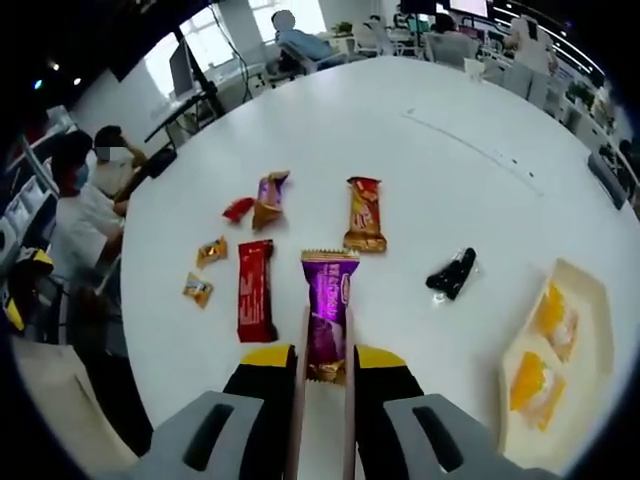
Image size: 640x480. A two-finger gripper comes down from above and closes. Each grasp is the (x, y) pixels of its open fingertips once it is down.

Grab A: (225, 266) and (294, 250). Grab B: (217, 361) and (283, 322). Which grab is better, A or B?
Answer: A

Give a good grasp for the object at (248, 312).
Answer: [[233, 292], [282, 284]]

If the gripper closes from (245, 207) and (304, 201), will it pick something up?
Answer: Yes

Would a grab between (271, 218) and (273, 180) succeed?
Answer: No

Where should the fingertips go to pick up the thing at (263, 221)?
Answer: [[249, 200], [298, 194]]

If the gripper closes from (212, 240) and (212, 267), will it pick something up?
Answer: Yes

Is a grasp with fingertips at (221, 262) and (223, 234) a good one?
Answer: Yes

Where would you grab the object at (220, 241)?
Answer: [[212, 238], [212, 269]]

